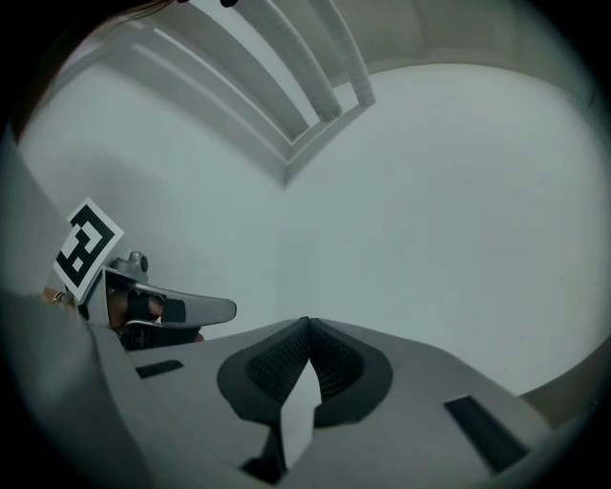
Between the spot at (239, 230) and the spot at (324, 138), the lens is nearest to the spot at (239, 230).
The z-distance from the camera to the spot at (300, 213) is sixty-four centimetres.
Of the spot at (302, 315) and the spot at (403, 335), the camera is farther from the spot at (302, 315).
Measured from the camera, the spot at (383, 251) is forty-two centimetres away.
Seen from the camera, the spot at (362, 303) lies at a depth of forty-one centimetres.
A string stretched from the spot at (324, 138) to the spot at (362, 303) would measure eighty-five centimetres.
